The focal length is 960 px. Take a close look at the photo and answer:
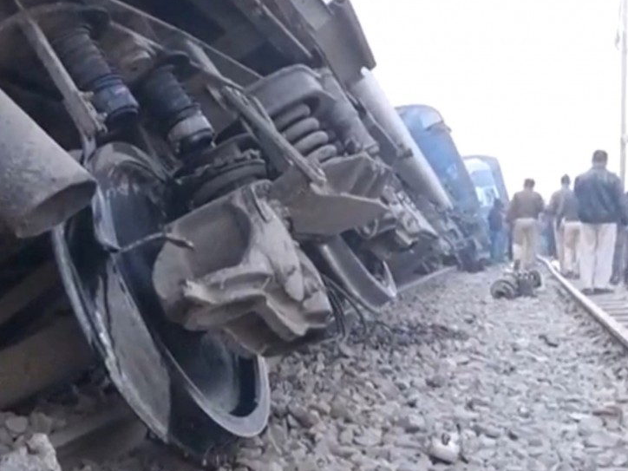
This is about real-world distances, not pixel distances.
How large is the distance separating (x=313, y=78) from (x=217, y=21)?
464 mm

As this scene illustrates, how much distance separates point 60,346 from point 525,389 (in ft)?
8.56

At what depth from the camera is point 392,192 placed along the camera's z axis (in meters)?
5.11

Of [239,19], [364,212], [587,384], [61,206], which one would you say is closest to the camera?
[61,206]

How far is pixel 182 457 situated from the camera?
8.68 ft

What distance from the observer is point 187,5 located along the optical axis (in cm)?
389

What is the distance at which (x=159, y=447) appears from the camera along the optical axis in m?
2.72

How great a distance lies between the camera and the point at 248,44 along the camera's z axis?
4.17 metres

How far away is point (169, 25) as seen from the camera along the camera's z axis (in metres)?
3.30

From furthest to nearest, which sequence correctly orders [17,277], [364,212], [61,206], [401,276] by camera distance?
[401,276], [364,212], [17,277], [61,206]

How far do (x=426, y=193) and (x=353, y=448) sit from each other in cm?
528

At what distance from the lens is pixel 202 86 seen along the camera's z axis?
3.36 metres

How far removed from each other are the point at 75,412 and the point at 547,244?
14603 mm

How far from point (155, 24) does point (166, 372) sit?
3.98 ft

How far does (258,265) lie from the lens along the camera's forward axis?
2.49m

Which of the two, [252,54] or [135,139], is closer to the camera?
[135,139]

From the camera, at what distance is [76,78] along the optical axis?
266 cm

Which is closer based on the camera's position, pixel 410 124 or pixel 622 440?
pixel 622 440

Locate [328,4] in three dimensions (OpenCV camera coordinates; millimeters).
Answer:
(70, -1127, 4687)

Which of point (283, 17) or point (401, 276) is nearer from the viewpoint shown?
point (283, 17)

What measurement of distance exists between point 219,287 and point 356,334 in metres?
3.06

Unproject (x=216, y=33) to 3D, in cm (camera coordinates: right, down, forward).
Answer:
(-42, -86, 410)

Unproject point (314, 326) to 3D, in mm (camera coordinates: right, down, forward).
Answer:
(1, 256, 2699)
